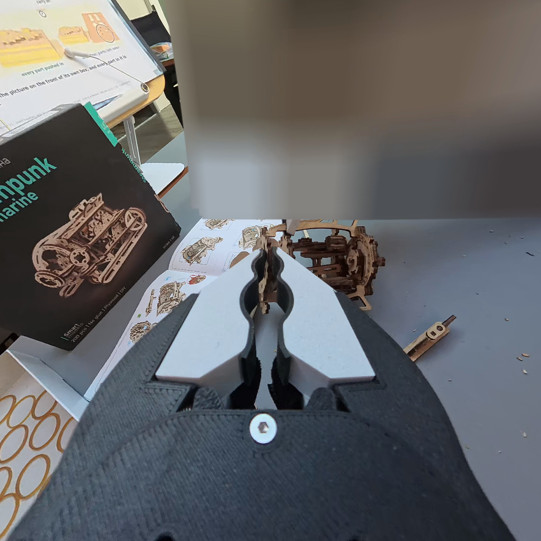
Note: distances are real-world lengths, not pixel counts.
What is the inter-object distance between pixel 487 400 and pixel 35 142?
15.24 inches

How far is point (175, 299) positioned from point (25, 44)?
36.9 centimetres

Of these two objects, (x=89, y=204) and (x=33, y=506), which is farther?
(x=89, y=204)

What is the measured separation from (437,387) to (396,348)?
0.416ft

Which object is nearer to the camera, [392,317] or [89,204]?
[392,317]

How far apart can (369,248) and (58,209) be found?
0.899 feet

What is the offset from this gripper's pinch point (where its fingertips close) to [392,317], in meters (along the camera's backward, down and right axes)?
(-0.040, 0.054, 0.104)

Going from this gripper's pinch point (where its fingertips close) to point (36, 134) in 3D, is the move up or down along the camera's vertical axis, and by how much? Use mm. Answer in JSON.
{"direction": "up", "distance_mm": 98}

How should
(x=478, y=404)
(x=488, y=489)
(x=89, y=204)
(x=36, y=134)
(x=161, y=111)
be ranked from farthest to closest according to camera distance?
1. (x=161, y=111)
2. (x=89, y=204)
3. (x=36, y=134)
4. (x=478, y=404)
5. (x=488, y=489)

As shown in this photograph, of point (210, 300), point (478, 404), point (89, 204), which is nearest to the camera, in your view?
point (210, 300)

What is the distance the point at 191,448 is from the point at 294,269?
0.260 feet

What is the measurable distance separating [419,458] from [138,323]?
0.873 feet

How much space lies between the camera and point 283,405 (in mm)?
172

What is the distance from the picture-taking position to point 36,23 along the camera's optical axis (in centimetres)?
28.6

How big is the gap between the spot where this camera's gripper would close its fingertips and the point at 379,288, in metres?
0.121

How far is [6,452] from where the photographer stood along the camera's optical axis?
0.203 m

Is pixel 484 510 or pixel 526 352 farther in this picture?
pixel 526 352

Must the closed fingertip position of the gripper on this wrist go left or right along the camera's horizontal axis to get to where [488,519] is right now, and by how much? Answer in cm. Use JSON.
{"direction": "right", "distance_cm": 4.0}

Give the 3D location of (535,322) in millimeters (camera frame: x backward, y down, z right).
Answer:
(-165, 38, 193)

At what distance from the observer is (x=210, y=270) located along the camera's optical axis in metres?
0.275

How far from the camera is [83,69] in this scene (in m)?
0.319

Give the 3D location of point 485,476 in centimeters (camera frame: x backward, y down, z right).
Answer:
(-12.8, 11.6, 12.1)

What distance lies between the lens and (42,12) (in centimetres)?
28.9

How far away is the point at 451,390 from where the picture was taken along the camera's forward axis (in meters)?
0.154

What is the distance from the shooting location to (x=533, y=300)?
174 mm

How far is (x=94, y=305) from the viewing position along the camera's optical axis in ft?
0.863

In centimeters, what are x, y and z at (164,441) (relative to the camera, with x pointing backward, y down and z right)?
(-4.8, 3.6, -2.3)
